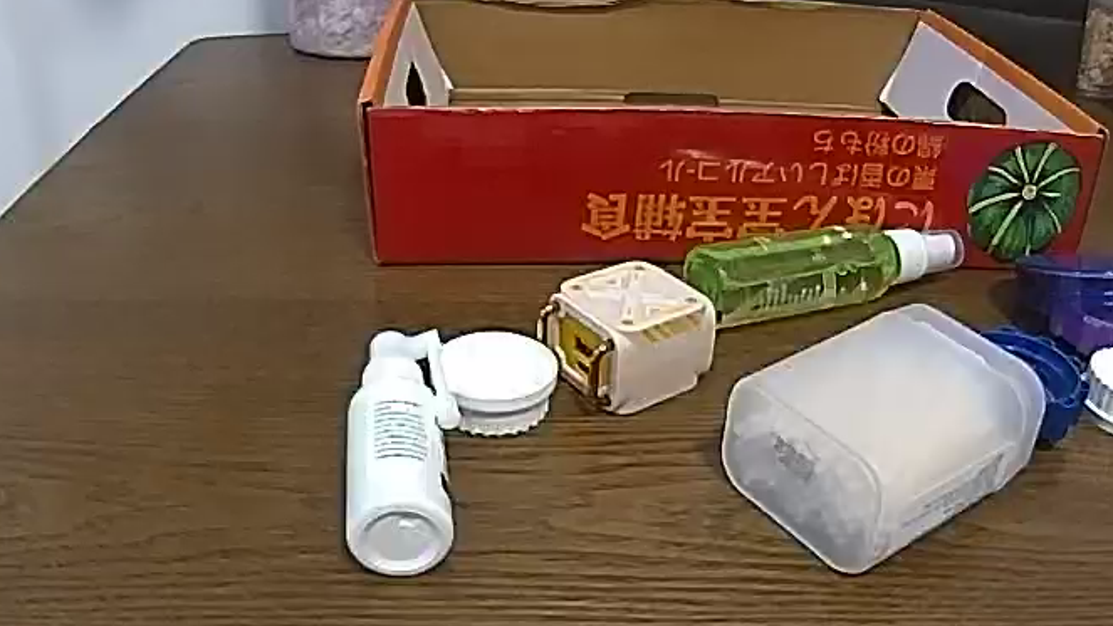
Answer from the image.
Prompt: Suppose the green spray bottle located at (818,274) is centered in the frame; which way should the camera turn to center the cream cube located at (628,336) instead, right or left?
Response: left

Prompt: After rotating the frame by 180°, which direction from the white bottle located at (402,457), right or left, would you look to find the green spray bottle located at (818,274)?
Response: left

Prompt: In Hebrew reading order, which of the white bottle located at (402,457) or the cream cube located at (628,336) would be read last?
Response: the white bottle

